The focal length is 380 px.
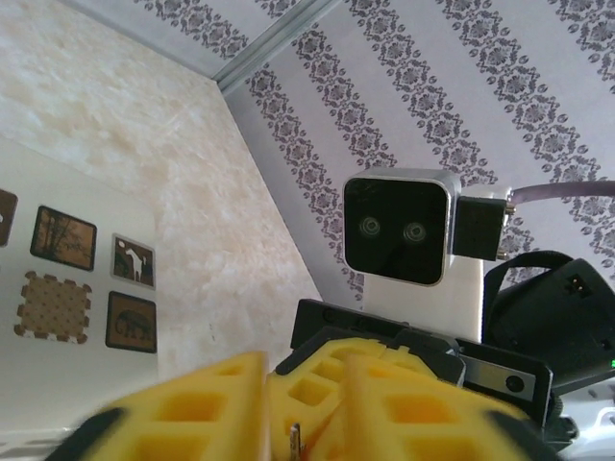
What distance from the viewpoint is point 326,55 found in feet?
2.549

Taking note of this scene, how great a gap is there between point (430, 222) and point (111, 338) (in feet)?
0.677

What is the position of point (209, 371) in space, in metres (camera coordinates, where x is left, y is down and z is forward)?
(0.019, 0.029, 0.079)

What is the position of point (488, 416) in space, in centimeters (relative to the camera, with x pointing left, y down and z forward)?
(-3.1, 3.0, 6.2)

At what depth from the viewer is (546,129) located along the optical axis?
2.057 feet

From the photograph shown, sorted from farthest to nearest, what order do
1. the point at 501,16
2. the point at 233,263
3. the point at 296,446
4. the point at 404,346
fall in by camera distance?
the point at 501,16 → the point at 233,263 → the point at 404,346 → the point at 296,446

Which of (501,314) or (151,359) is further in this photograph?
(151,359)

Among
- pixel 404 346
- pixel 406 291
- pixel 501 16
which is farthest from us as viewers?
pixel 501 16

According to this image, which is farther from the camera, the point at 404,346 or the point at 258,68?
the point at 258,68

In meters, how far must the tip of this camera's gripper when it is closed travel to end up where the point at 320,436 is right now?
0.017

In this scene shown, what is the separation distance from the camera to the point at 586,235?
0.613 meters

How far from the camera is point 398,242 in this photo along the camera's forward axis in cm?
14.9

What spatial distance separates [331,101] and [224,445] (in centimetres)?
78.7

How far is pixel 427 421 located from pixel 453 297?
8.9cm

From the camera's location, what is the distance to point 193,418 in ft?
0.238

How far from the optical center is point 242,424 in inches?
2.63

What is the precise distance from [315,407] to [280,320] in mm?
476

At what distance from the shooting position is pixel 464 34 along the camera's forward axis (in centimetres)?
67.0

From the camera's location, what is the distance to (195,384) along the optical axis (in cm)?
7.2

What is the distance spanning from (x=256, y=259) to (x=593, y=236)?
549 millimetres

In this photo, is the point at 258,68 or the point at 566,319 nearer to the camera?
the point at 566,319

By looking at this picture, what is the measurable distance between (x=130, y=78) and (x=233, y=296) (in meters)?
0.352

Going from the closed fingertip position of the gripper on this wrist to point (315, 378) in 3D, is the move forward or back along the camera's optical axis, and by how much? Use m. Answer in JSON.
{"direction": "forward", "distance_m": 0.021}

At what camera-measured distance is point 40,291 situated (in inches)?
8.44

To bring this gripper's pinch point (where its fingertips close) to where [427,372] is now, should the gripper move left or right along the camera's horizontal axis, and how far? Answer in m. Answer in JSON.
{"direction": "right", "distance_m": 0.039}

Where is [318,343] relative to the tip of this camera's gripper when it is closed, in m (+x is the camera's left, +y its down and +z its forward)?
(-0.005, 0.005, 0.042)

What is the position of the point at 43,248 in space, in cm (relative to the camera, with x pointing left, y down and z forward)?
(15.7, 0.9, 22.8)
